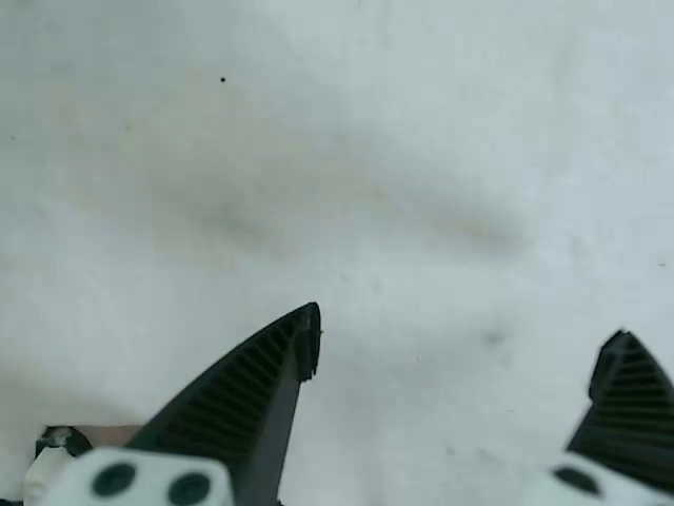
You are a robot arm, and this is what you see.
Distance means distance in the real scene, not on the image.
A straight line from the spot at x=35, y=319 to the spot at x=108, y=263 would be 45 mm long.
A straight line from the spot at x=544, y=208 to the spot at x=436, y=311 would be 46 mm long.
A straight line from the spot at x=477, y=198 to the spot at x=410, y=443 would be 104 mm long.
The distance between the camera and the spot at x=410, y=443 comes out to 184 mm.
